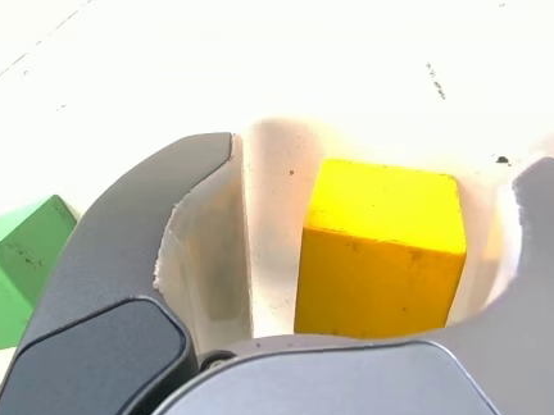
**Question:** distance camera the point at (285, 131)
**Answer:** about 15.9 cm

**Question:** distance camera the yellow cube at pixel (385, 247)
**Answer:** about 12.3 cm

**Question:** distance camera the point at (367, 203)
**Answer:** about 13.6 cm

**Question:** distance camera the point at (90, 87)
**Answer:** about 16.4 cm

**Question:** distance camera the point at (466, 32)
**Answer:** about 13.4 cm

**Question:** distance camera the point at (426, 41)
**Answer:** about 13.7 cm

